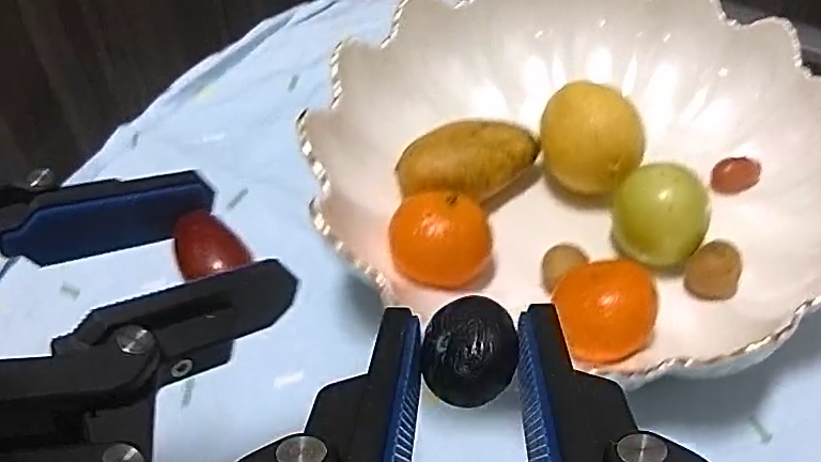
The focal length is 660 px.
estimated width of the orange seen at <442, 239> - 46 millimetres
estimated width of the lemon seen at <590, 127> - 52 millimetres
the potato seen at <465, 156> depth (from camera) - 323 millimetres
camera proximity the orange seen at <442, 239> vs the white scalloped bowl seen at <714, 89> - The orange
